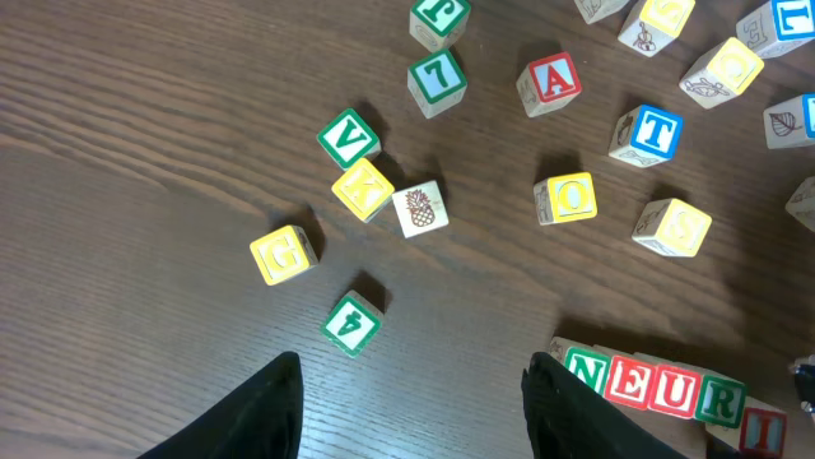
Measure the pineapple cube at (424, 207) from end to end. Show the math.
Physical span ≈ 3.1 cm
Opposite edges: (398, 216), (444, 201)
Apparent span = √((444 − 398)² + (216 − 201)²) = 48 px
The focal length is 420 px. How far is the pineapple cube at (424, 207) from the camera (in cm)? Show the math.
Distance = focal length × physical span ÷ apparent span = 420 × 3.1 ÷ 48 = 27.1 cm
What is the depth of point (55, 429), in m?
0.29
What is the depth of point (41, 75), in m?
0.30
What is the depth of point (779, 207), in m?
0.30
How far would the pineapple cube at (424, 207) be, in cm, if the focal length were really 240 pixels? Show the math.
Distance = focal length × physical span ÷ apparent span = 240 × 3.1 ÷ 48 = 15.5 cm
